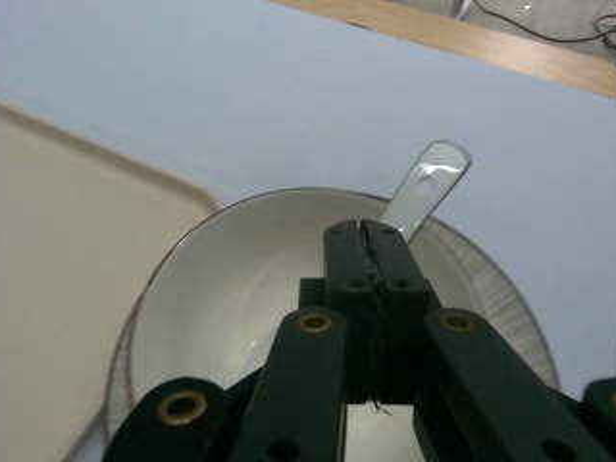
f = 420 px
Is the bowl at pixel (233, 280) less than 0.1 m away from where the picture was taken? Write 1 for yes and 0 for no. 0
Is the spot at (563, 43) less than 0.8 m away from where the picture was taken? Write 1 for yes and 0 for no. 0
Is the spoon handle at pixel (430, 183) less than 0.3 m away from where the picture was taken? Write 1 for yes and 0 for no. 1
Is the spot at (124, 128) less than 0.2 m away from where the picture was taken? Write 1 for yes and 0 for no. 0
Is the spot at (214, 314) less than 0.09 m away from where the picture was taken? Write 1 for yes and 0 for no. 0
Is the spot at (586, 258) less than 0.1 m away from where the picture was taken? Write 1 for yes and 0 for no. 0
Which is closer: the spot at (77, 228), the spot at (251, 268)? spot at (251, 268)
